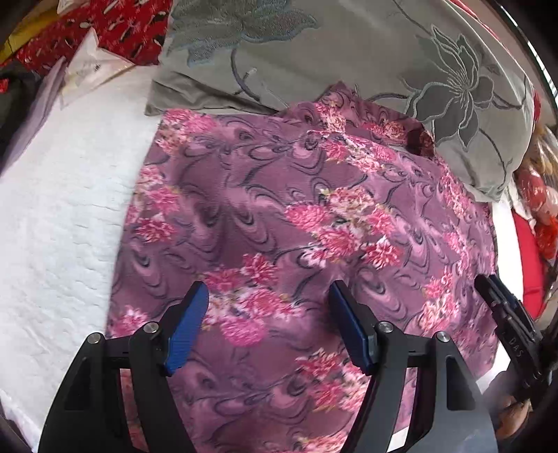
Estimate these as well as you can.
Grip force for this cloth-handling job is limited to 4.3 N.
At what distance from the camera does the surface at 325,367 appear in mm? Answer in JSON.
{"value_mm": 100}
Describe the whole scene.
A gripper with black jaws reaches over a purple cloth printed with pink flowers and swirls. The cloth lies on a white surface, with a grey fabric bearing a flower design behind it. Pieces of red patterned fabric show near the top corners and along the right side.
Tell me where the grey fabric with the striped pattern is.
The grey fabric at the top has a flower design rather than stripes, and it lies behind the purple cloth.
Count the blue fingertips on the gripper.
There are two blue fingertips.
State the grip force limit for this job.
4.3 N
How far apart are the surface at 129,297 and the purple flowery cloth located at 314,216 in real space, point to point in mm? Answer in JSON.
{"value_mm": 127}
